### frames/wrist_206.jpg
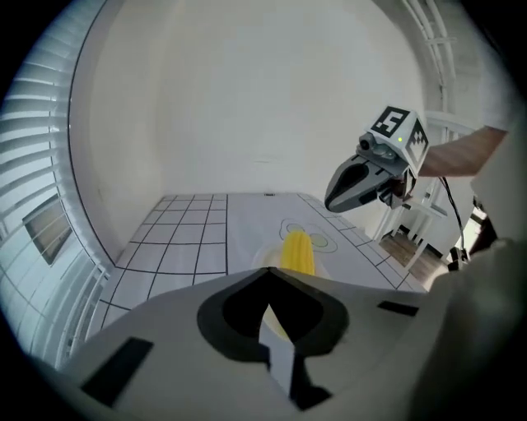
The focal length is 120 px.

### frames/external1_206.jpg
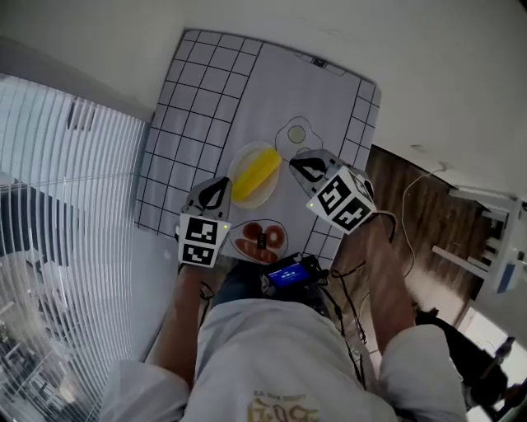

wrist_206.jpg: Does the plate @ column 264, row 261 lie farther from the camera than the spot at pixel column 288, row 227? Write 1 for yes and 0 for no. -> 0
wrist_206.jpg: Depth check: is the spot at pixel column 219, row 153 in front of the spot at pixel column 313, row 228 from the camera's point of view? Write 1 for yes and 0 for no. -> 0
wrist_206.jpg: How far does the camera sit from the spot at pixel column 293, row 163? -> 47.6 cm
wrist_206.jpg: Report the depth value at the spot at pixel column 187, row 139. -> 33.0 cm
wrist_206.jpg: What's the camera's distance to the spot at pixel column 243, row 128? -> 36.5 cm
